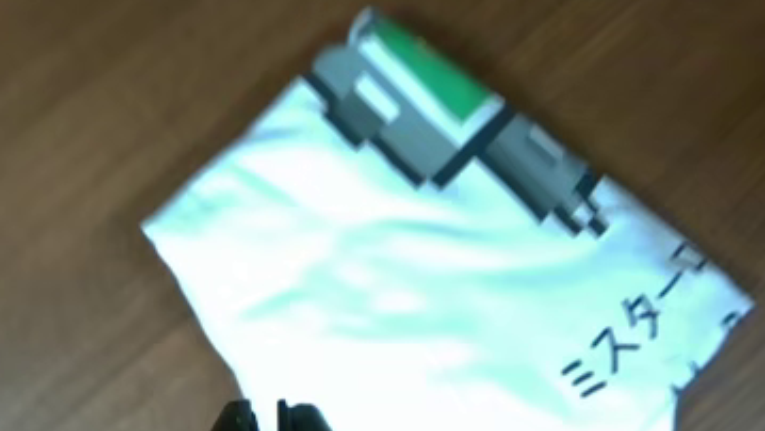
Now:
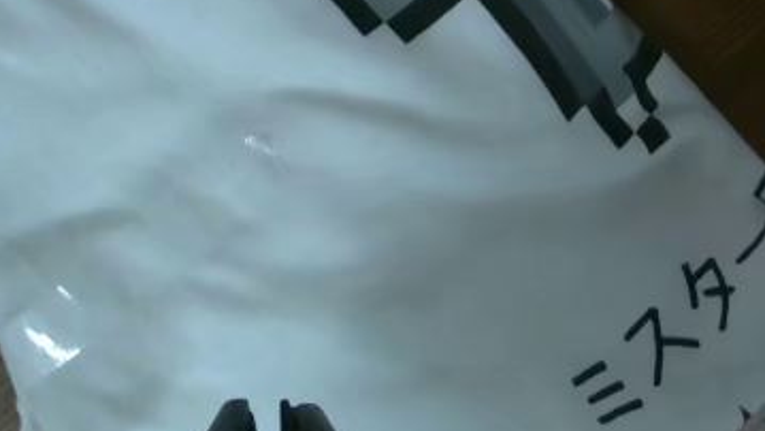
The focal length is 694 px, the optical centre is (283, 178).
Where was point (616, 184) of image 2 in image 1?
[575, 257]
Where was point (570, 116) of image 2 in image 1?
[542, 219]
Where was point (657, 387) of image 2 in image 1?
[615, 374]
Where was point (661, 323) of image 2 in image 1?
[614, 335]
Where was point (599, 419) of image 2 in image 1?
[580, 395]
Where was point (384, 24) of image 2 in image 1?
[428, 180]
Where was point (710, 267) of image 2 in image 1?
[642, 300]
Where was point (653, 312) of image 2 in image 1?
[608, 329]
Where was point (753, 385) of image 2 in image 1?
[678, 371]
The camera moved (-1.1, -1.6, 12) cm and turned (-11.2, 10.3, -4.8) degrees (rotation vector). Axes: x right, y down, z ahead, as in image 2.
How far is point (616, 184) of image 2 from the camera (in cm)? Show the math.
Match in image 1: (575, 257)
Lens distortion: small
With the camera's turn undone = (575, 257) rotated by (11.2, -10.3, 4.8) degrees = (434, 138)
Parallax in x = 434 - 616 = -182 px
Pixels from centre = 434 - 283 = 151 px
Depth = (focal length * move right - pixels from centre * move ahead) / parallax = (694 * (-1.1) - 151 * 12) / (-182) = (-763.4 - 1812) / (-182) = -2575.4 / (-182) = 14.2 cm
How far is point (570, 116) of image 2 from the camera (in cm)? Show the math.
Match in image 1: (542, 219)
Lens distortion: small
With the camera's turn undone = (542, 219) rotated by (11.2, -10.3, 4.8) degrees = (410, 99)
Parallax in x = 410 - 570 = -160 px
Pixels from centre = 410 - 283 = 127 px
Depth = (focal length * move right - pixels from centre * move ahead) / parallax = (694 * (-1.1) - 127 * 12) / (-160) = (-763.4 - 1524) / (-160) = -2287.4 / (-160) = 14.3 cm
